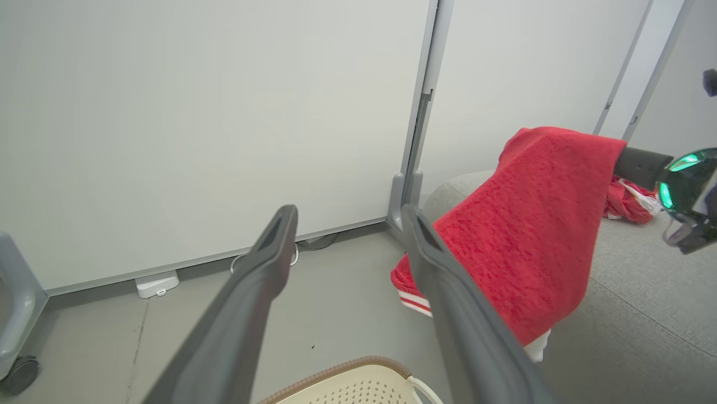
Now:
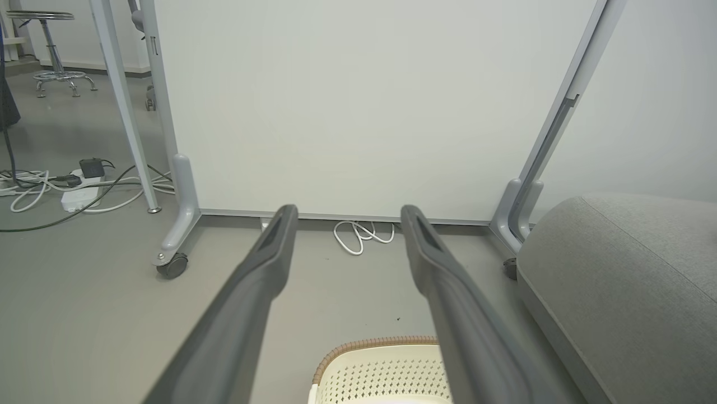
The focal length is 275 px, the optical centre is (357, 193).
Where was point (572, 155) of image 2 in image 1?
[441, 142]
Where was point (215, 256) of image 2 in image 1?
[77, 345]
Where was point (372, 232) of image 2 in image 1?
hidden
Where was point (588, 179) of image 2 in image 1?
[458, 160]
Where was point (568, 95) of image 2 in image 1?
[424, 91]
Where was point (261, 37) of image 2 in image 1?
[66, 70]
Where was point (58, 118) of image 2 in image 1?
out of view
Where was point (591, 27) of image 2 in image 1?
[429, 26]
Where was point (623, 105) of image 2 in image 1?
[470, 92]
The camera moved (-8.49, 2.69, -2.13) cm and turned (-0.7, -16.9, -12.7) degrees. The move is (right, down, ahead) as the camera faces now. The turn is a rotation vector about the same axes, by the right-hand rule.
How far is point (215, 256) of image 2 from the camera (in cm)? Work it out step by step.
In image 1: (77, 345)
Lens distortion: too large to triangulate
Depth: about 71.5 cm
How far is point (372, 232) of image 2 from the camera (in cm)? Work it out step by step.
In image 1: hidden, so can't triangulate
Depth: about 88.3 cm
